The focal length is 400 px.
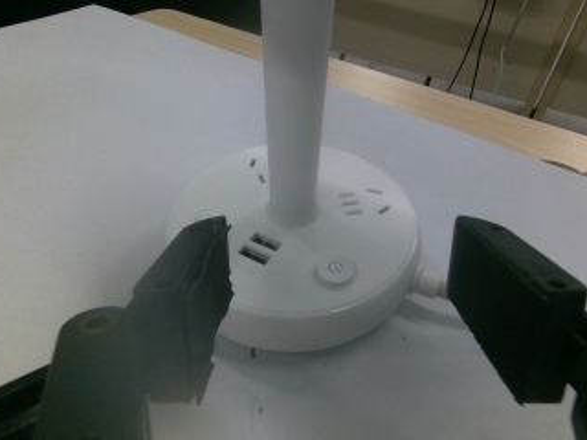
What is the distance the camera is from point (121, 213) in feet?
0.730

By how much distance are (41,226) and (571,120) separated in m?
1.412

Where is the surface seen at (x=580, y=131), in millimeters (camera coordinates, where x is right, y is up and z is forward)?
(876, 272, 1184)

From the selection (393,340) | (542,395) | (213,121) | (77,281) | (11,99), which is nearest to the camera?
(542,395)

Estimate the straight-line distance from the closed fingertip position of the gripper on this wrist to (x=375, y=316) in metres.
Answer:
0.056

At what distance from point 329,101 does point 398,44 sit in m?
1.167

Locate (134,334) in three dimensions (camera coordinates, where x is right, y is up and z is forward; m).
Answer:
(-0.025, -0.018, 0.064)

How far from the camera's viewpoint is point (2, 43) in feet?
1.310

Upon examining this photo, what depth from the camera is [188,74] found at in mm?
355

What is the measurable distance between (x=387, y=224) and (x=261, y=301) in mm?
67

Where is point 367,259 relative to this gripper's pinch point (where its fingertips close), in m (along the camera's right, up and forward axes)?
(0.018, -0.009, 0.048)

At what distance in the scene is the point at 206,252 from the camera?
0.086 meters

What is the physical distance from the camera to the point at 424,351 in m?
0.163

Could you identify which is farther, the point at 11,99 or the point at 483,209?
the point at 11,99

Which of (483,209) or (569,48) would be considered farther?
(569,48)

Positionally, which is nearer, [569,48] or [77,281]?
[77,281]

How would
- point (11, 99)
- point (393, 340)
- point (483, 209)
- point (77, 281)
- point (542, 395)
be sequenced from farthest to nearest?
point (11, 99)
point (483, 209)
point (77, 281)
point (393, 340)
point (542, 395)

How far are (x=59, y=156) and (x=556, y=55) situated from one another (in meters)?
1.314

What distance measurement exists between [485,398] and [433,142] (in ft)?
0.592

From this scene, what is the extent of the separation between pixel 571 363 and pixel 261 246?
11.5 cm

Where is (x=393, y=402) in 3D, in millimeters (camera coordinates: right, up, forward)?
(37, -68, 147)

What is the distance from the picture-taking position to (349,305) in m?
0.145

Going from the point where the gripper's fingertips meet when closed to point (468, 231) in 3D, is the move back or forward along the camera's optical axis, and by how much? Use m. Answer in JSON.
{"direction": "back", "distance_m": 0.021}

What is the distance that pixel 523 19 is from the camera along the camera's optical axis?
1.114 m

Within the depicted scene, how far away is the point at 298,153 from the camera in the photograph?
0.149 meters

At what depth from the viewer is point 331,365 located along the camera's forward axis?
0.158 meters

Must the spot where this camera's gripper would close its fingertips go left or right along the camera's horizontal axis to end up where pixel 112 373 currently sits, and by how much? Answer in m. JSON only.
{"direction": "left", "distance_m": 0.037}
